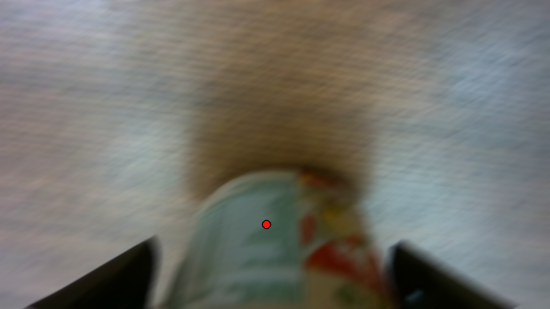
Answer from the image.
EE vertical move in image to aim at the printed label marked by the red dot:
up
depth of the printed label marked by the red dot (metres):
0.07
